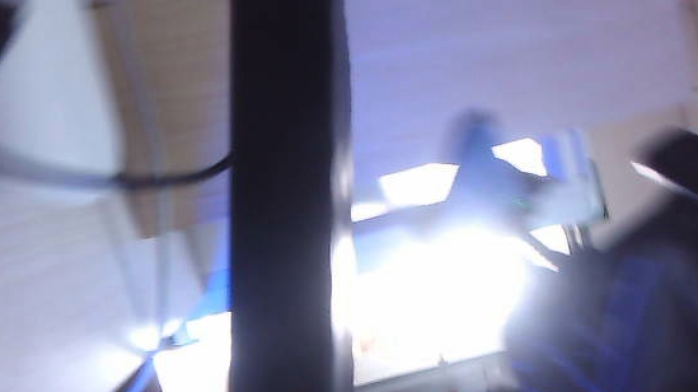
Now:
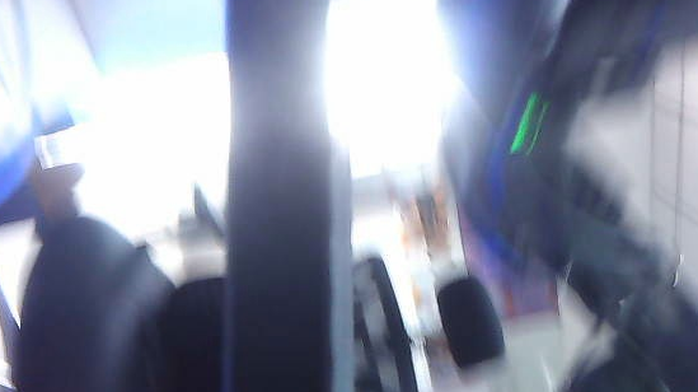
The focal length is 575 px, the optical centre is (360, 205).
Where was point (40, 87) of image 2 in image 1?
[165, 318]
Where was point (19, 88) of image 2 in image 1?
[152, 321]
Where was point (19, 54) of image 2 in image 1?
[154, 292]
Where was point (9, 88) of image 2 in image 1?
[146, 322]
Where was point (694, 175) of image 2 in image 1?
out of view
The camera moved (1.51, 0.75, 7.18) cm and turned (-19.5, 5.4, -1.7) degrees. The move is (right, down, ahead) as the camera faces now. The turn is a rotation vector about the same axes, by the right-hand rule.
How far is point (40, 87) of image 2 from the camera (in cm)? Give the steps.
Same point in image 1: (165, 318)
Lens distortion: small
Corrected for the turn = (165, 318) rotated by (19.5, -5.4, 1.7) degrees = (103, 114)
Disparity in x = 103 - 40 = 63 px
Pixels from centre = 103 - 360 = -257 px
Depth = (focal length × move right - pixels from centre × move ahead) / disparity = (575 × 1.51 - (-257) × 7.18) / 63 = (868.25 - (-1845.26)) / 63 = 2713.51 / 63 = 43.1 cm
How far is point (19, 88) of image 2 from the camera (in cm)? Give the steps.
Same point in image 1: (152, 321)
Lens distortion: small
Corrected for the turn = (152, 321) rotated by (19.5, -5.4, 1.7) degrees = (90, 116)
Disparity in x = 90 - 19 = 71 px
Pixels from centre = 90 - 360 = -270 px
Depth = (focal length × move right - pixels from centre × move ahead) / disparity = (575 × 1.51 - (-270) × 7.18) / 71 = (868.25 - (-1938.6)) / 71 = 2806.85 / 71 = 39.5 cm
